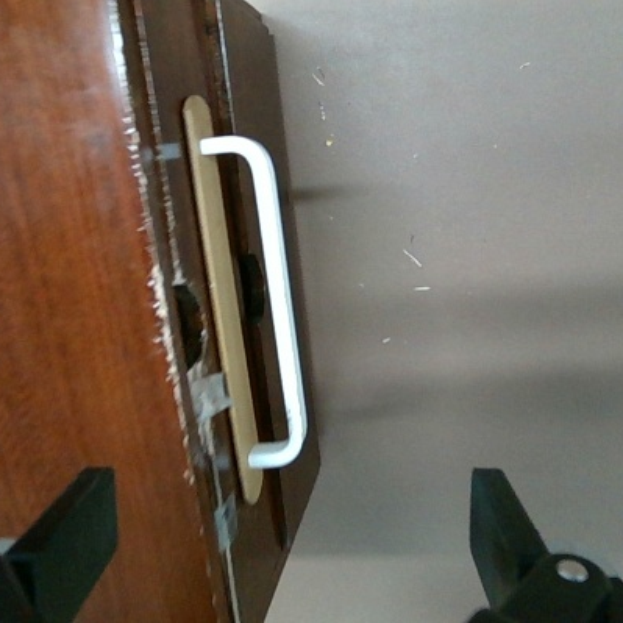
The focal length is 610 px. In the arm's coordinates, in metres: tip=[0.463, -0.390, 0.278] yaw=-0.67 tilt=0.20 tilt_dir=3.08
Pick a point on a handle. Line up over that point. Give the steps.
Handle: at (274, 455)
Spot straight below the gripper: (383, 262)
Error right in the picture ~ -0.041 m
Error up in the picture ~ -0.064 m
Picture right, in the arm's axes = (cos(yaw), sin(yaw)) = (cos(-0.67), sin(-0.67)) = (0.784, -0.621)
Picture up, in the arm's axes = (-sin(yaw), cos(yaw)) = (0.621, 0.784)
Move = error right * picture right + error up * picture up = -0.041 * (0.784, -0.621) + (-0.064) * (0.621, 0.784) = (-0.072, -0.025) m
Target = tip + move = (0.463, -0.390) + (-0.072, -0.025) = (0.391, -0.415) m
Distance to move = sqrt((-0.072)**2 + (-0.025)**2) = 0.076 m
Lined up to begin with (within 0.02 m)? 0.076 >= 0.02, so no
